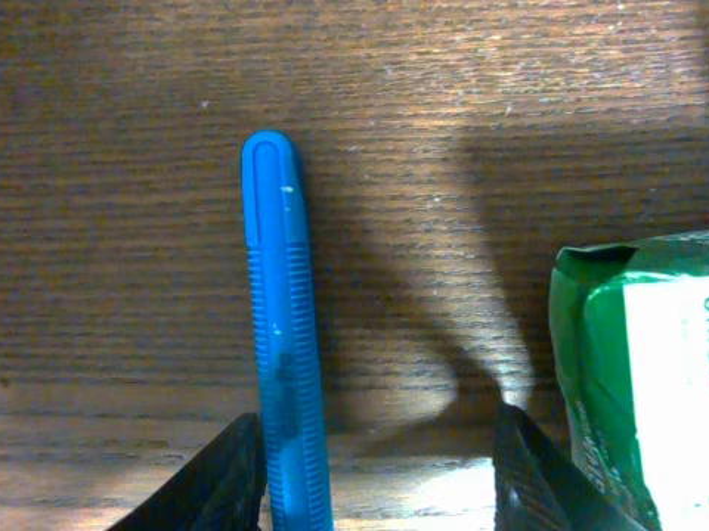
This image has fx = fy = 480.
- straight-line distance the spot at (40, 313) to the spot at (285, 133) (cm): 6.2
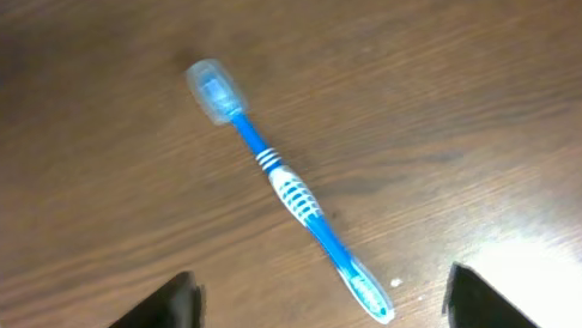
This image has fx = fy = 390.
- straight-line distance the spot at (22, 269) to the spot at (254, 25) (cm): 20.8
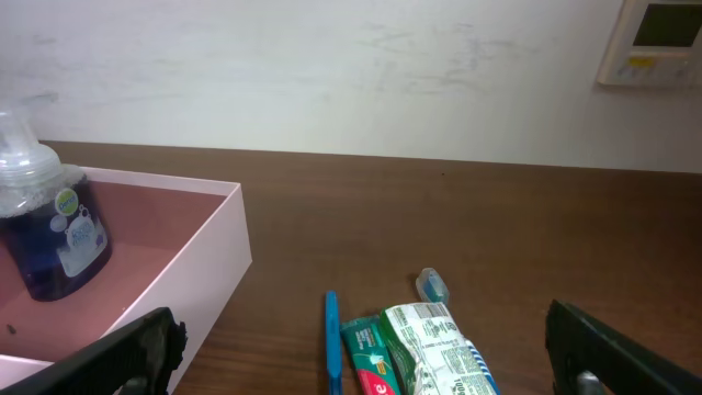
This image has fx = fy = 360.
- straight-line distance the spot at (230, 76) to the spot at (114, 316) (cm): 40.2
